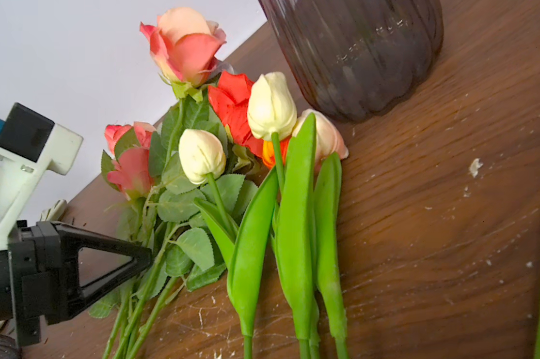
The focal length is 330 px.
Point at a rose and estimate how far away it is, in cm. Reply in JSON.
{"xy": [186, 40], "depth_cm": 28.6}
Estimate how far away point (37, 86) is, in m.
0.552
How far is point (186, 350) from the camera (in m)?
0.249
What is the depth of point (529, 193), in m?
0.151
